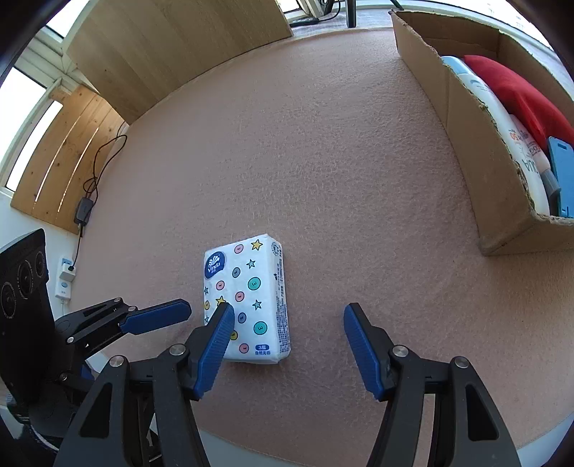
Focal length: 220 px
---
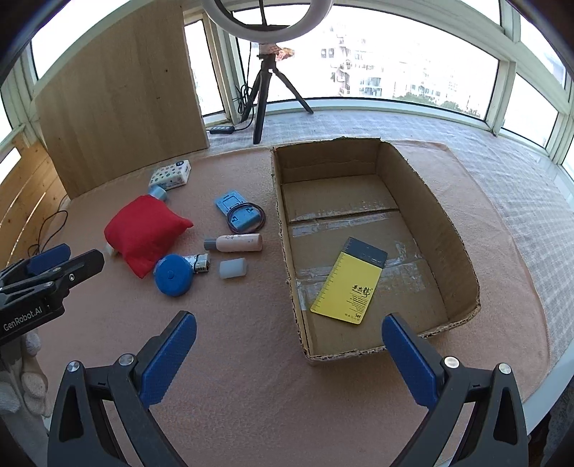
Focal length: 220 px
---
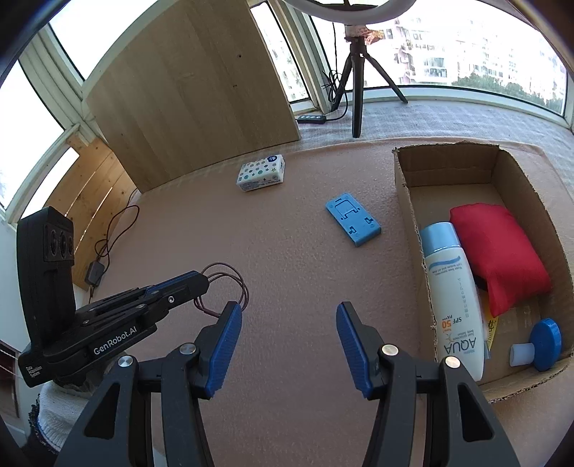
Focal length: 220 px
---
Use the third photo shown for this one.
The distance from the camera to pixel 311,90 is 0.40 metres.
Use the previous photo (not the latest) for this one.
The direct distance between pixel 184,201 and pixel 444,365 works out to 0.37 metres.
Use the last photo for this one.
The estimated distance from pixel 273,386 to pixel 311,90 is 0.53 metres.
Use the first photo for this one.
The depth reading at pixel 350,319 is 0.10 metres.
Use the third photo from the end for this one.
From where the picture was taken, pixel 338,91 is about 0.17 metres away.
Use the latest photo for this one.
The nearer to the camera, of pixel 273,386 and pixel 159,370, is pixel 159,370.
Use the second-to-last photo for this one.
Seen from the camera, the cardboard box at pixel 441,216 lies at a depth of 0.19 metres.
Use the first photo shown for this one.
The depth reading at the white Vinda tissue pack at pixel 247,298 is 0.12 metres.
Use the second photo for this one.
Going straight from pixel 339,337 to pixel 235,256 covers 0.15 metres.
